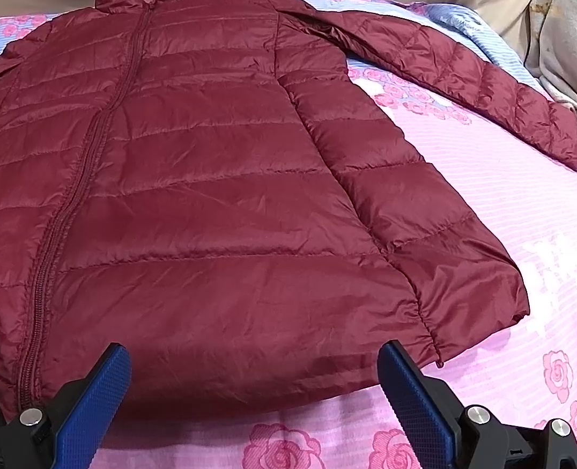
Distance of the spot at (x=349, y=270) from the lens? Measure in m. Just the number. 0.171
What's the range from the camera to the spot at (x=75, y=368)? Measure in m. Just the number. 0.121
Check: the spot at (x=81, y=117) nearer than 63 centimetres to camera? Yep
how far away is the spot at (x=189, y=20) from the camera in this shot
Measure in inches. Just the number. 14.6
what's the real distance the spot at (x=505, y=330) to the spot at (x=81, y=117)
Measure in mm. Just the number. 392
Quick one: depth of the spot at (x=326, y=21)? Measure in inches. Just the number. 15.2
